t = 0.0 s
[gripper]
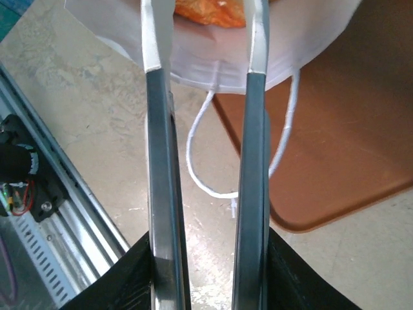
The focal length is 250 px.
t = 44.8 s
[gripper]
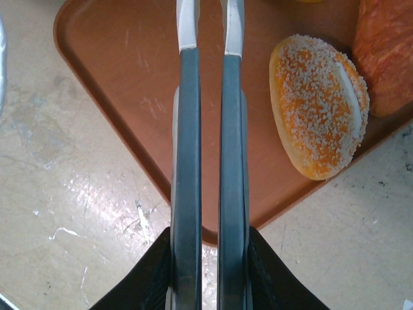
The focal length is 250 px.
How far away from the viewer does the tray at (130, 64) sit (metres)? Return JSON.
{"value_m": 0.235}

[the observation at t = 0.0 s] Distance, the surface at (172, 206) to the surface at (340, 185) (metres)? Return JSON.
{"value_m": 0.266}

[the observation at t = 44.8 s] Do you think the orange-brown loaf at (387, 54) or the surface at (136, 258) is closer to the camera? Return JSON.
{"value": "orange-brown loaf at (387, 54)"}

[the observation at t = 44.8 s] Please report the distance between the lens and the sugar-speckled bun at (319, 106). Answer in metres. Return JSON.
{"value_m": 0.168}

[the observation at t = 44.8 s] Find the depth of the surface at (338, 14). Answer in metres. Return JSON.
{"value_m": 0.215}

